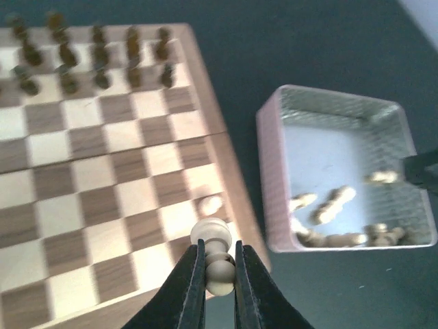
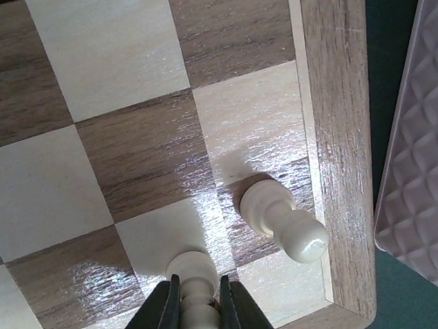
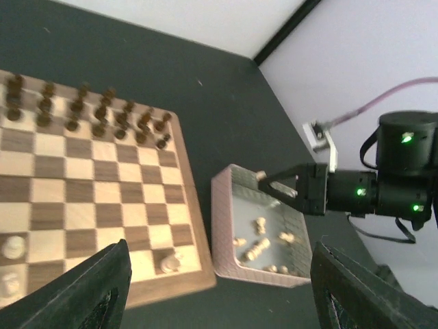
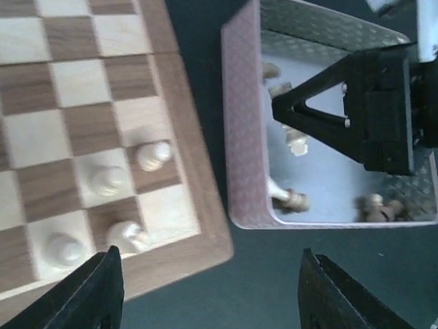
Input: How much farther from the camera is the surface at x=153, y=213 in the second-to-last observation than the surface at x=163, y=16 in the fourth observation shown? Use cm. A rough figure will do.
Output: 9
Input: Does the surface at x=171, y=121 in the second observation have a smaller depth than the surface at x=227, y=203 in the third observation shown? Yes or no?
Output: Yes.
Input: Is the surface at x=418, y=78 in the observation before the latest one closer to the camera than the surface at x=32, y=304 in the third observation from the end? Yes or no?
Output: No.
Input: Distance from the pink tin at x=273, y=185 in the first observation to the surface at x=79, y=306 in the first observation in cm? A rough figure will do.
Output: 20
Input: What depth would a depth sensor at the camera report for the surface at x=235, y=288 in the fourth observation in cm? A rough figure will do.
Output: 27
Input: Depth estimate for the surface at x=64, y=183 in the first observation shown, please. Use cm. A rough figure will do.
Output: 22
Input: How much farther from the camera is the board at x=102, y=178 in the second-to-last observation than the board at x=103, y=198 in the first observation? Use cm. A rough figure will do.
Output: 10
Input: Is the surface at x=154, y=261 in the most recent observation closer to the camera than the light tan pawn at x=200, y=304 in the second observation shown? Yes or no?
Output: No.
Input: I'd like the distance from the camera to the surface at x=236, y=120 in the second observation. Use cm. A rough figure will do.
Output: 10
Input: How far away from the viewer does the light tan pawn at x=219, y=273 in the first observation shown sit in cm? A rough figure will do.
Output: 7
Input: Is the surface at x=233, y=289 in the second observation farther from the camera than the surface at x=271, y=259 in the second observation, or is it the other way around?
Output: surface at x=271, y=259 in the second observation
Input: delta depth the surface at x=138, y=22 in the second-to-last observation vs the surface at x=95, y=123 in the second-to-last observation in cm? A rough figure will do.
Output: 25
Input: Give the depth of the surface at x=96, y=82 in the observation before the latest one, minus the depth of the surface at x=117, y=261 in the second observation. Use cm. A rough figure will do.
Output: 33
